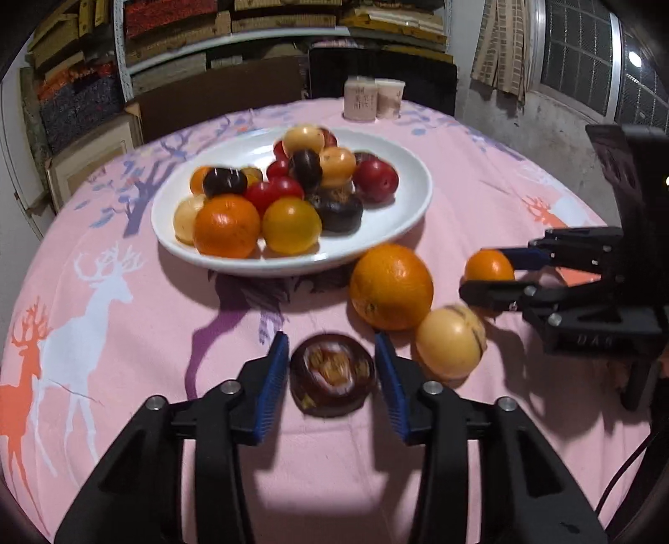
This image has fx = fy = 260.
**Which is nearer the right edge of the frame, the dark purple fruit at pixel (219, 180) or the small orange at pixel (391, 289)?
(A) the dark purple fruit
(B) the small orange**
(B) the small orange

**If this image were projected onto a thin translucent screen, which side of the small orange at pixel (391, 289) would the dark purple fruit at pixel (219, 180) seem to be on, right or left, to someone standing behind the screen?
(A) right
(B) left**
(A) right

